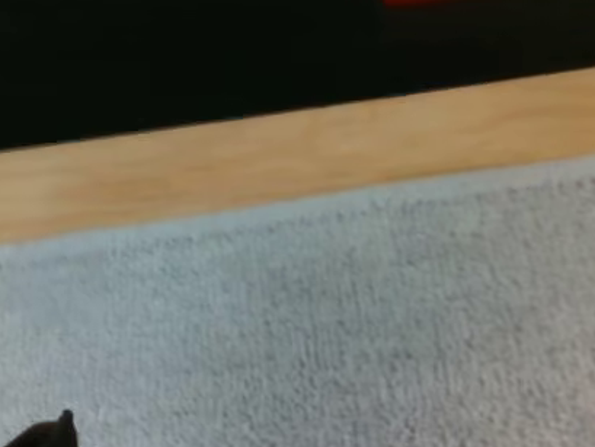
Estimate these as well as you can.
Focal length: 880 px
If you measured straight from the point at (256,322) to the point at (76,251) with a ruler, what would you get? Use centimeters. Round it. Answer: 6 centimeters
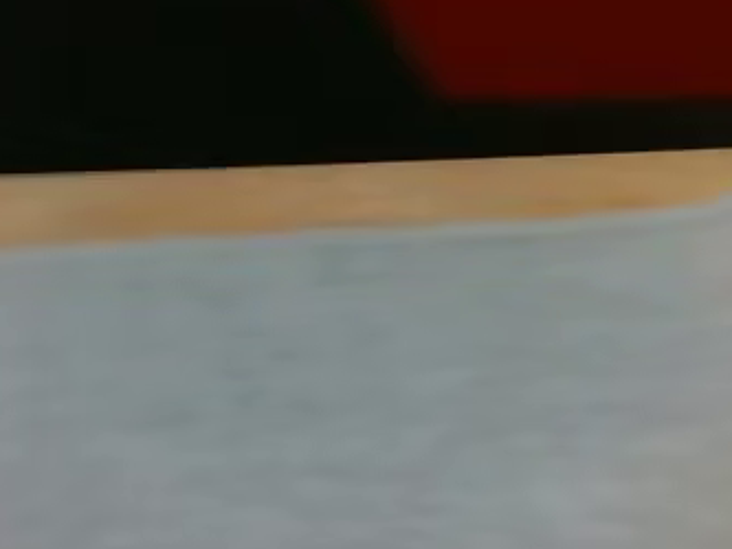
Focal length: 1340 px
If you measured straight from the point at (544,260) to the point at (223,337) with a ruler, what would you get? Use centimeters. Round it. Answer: 12 centimeters
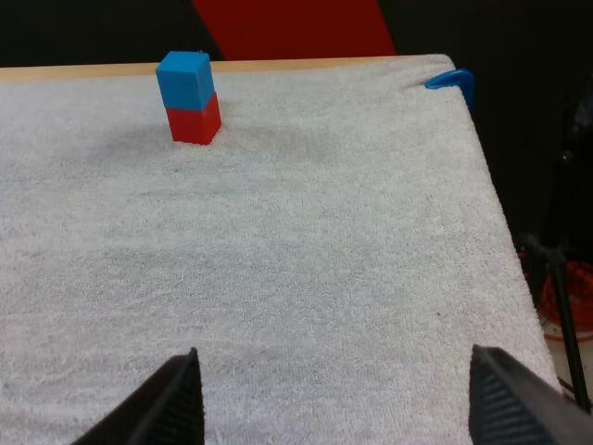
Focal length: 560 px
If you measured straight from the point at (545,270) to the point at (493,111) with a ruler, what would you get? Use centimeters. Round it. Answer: 31 centimeters
